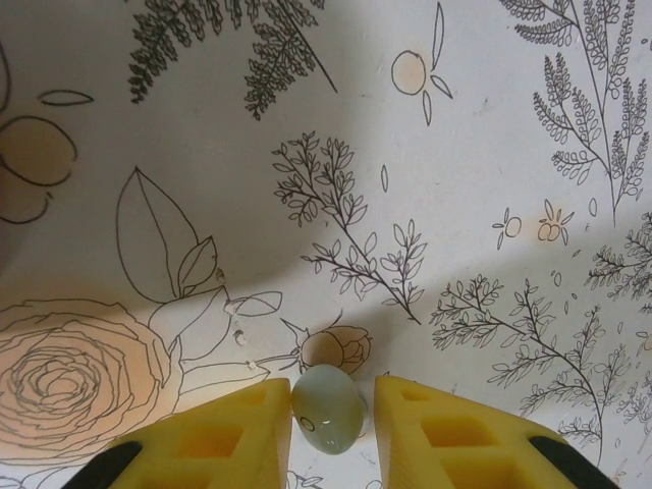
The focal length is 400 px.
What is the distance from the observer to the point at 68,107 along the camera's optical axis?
0.197 feet

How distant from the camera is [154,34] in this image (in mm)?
61

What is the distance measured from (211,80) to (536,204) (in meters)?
0.087

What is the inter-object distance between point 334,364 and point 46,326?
61 millimetres

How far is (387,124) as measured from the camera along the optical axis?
8.2 centimetres

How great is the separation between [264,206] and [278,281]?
0.056 feet

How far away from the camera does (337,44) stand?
72 mm

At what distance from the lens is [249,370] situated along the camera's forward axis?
0.296 feet

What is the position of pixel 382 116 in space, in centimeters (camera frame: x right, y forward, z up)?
(1.1, 8.0, 2.6)

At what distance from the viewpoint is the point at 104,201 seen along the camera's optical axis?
0.067m

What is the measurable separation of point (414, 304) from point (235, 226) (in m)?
0.051

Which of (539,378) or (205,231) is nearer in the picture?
(205,231)

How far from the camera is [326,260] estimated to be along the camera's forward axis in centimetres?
8.8

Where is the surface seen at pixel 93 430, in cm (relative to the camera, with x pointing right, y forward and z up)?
(-4.8, 8.1, -3.8)

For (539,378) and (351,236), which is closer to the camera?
(351,236)

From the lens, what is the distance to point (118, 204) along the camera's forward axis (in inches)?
2.66

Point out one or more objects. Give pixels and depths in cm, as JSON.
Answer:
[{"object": "table", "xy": [458, 153], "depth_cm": 9.1}, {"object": "loose bud", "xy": [326, 411], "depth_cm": 8.7}]

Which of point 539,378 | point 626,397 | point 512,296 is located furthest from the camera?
point 626,397
